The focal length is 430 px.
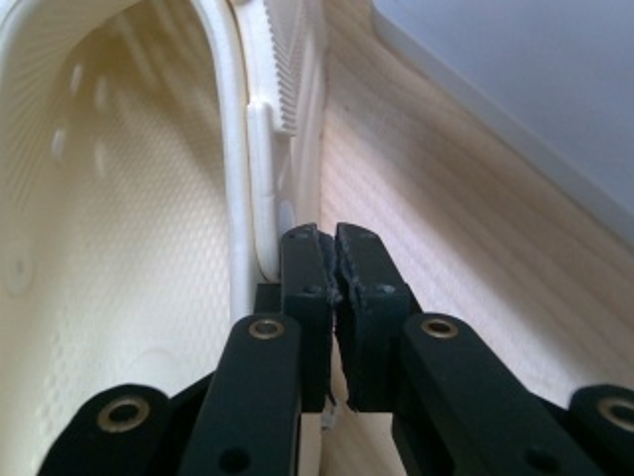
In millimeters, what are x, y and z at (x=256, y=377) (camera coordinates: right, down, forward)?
(-9, 20, 60)

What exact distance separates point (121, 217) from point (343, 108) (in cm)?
10.5

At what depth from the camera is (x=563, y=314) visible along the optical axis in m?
0.140

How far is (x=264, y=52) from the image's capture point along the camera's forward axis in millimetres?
94

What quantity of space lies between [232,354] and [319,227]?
10.4 centimetres

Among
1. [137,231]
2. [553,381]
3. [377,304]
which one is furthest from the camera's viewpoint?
[137,231]

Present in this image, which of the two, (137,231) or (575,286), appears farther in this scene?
(137,231)

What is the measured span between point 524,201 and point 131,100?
0.555 feet

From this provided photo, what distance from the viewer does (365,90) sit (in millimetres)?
185

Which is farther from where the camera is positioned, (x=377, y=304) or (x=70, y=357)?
(x=70, y=357)

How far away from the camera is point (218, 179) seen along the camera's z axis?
182 mm

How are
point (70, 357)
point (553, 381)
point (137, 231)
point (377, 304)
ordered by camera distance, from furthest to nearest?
1. point (137, 231)
2. point (70, 357)
3. point (553, 381)
4. point (377, 304)

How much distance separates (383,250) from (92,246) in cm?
13.4

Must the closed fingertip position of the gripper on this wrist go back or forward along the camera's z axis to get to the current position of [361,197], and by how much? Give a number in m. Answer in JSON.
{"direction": "forward", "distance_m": 0.053}

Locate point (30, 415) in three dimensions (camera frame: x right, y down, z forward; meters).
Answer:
(-0.096, 0.059, 0.138)

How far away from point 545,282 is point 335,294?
90 mm

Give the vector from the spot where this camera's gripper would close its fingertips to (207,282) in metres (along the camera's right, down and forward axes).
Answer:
(-0.046, 0.011, 0.057)

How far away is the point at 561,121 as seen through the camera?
15.7 cm

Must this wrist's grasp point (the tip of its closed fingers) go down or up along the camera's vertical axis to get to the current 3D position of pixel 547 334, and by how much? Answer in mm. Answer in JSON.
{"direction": "down", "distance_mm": 24}

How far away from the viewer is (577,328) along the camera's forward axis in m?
0.138

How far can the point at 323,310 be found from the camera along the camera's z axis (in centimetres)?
7.7

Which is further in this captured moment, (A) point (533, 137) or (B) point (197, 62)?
(B) point (197, 62)

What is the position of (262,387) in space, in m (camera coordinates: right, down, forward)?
(-0.007, 0.020, 0.058)

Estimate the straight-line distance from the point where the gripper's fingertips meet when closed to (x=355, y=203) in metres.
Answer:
0.058

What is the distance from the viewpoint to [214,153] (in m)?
0.186

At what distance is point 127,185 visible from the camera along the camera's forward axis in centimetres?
18.3

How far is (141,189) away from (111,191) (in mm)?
13
